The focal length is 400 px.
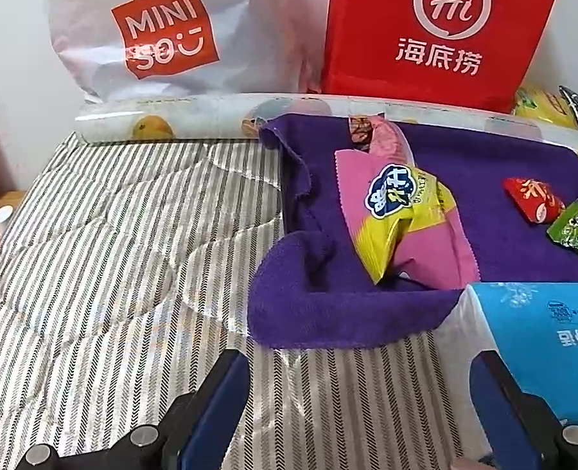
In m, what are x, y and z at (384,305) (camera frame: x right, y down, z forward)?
(0.050, 0.037, 0.202)

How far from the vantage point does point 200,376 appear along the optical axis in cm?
20.6

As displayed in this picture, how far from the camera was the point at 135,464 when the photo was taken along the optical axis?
67 millimetres

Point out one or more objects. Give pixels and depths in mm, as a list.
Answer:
- red paper bag (444, 1): 328 mm
- small red packet (534, 200): 299 mm
- blue tissue pack (566, 348): 153 mm
- yellow snack bag (399, 220): 222 mm
- striped bed (110, 271): 257 mm
- purple towel (341, 310): 202 mm

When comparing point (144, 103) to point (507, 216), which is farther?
point (144, 103)

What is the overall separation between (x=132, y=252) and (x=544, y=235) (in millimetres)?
339

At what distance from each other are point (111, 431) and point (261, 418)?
84 millimetres

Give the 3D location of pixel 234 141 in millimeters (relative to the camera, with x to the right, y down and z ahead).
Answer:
(-56, -92, 381)

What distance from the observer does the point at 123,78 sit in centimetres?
34.6

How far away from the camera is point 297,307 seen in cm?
20.4

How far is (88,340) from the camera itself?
0.217 meters

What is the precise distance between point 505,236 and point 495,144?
122 mm

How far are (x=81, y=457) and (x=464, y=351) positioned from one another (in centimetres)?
18.5

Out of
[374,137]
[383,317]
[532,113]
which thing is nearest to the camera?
[383,317]

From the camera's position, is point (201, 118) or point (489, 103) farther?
point (489, 103)

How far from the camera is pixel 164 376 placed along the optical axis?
0.204m

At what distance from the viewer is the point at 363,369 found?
0.697 ft

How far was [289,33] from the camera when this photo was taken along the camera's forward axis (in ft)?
1.218
